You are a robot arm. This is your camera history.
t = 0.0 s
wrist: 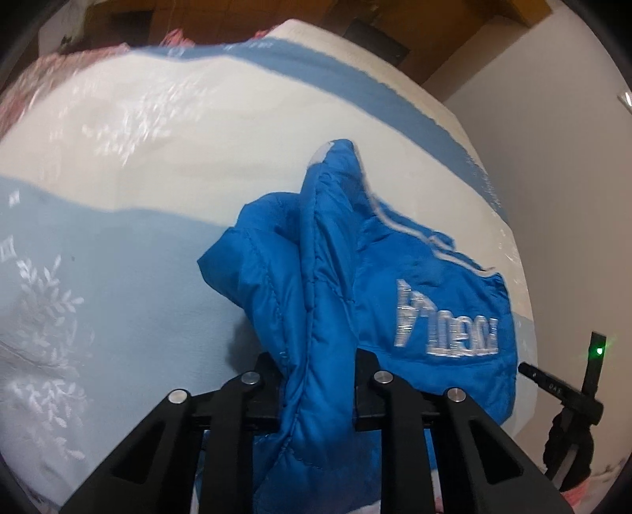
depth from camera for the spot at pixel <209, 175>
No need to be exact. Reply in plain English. The depth of the spot at pixel <209, 175> is 21 centimeters.
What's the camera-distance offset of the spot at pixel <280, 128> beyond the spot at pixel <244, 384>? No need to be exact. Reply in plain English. The depth offset of the spot at pixel <280, 128> relative to the spot at pixel <244, 384> is 20 centimeters.
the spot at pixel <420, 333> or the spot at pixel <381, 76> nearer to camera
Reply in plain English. In the comparison between the spot at pixel <420, 333> and the spot at pixel <381, 76>, the closer to the camera is the spot at pixel <420, 333>.
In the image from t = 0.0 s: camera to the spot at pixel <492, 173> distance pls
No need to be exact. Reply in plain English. The camera's distance to the spot at pixel <492, 173> comes out to 113 centimeters.
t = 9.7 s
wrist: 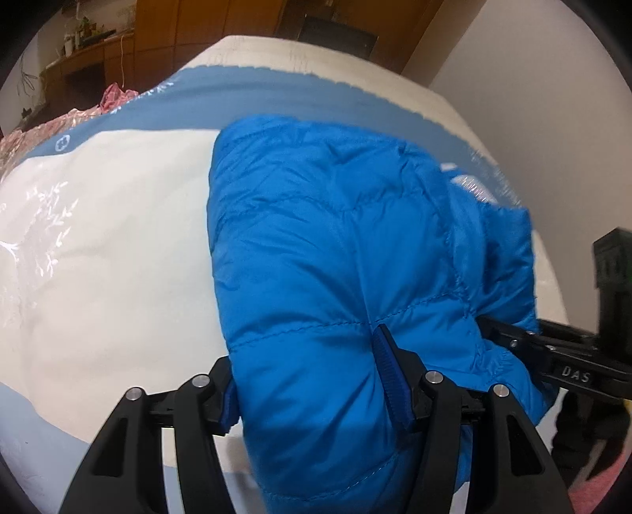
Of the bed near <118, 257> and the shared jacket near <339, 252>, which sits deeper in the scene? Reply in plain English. Between the shared jacket near <339, 252> and the bed near <118, 257>, the one that lies farther from the camera is the bed.
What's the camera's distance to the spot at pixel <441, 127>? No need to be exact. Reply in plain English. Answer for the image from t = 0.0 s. The picture puts the spot at pixel <441, 127> at a depth of 66 centimeters.
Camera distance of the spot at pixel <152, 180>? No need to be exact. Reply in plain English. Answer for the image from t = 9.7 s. The spot at pixel <152, 180> is at a depth of 19 centimeters.
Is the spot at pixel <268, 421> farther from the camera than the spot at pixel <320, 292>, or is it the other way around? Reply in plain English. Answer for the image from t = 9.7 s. Seen from the camera, of the spot at pixel <268, 421> and the spot at pixel <320, 292> the further one is the spot at pixel <320, 292>.
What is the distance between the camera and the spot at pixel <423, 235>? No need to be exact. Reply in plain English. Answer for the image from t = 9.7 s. The distance from the camera to the spot at pixel <423, 235> is 15 centimeters.
